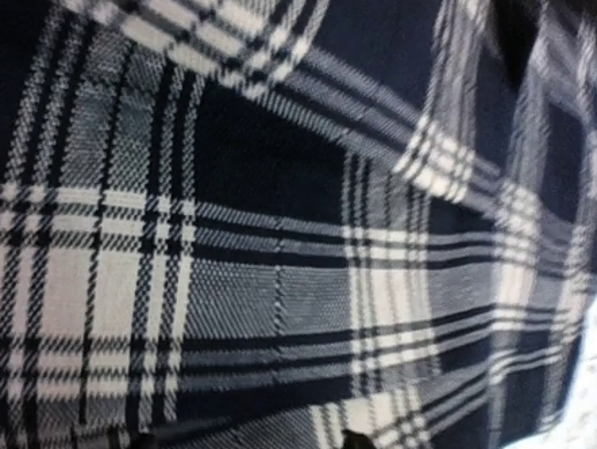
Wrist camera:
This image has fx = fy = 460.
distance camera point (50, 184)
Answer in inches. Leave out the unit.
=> 3.1
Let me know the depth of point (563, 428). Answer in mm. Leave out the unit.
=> 273
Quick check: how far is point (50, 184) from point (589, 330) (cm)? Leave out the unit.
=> 34.0
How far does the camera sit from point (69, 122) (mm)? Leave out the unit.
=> 82
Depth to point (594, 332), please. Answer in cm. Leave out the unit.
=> 29.1
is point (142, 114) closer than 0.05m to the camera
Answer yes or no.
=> No.
